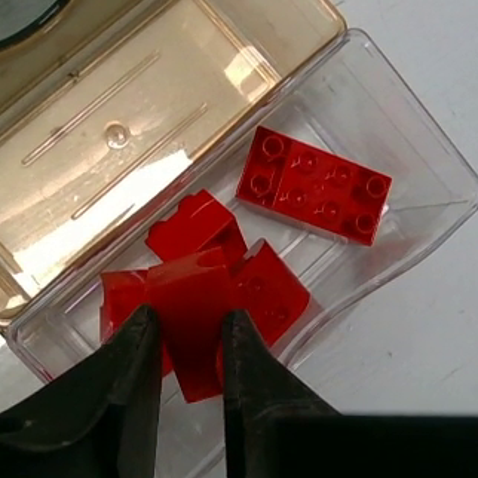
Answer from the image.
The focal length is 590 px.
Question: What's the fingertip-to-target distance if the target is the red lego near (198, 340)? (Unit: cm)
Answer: I estimate 0.6 centimeters.

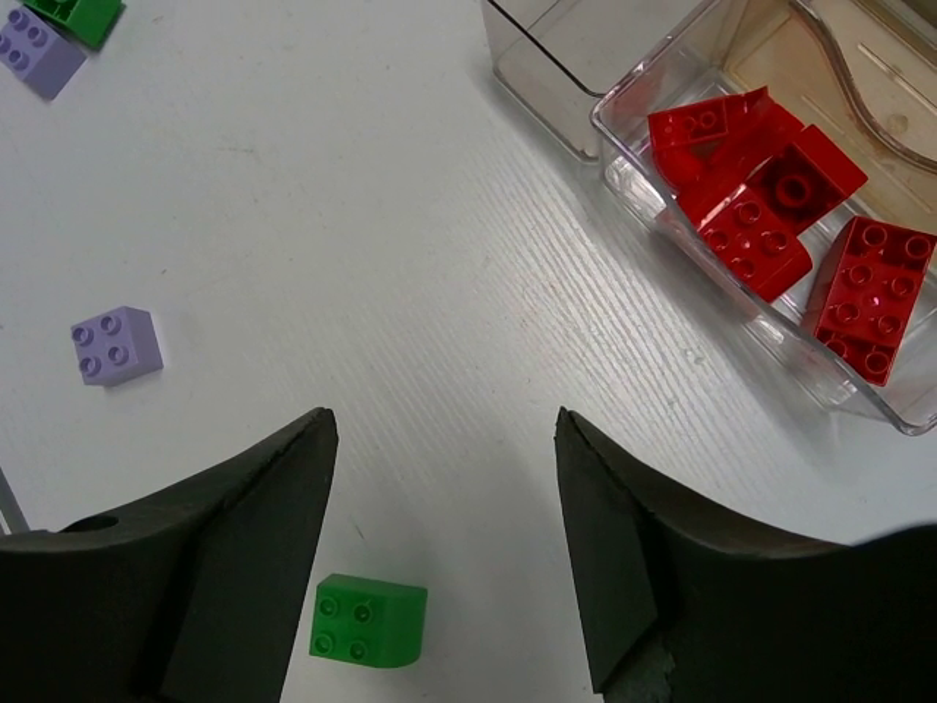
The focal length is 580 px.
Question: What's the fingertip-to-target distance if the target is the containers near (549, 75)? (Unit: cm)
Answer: I estimate 16.2 centimeters.

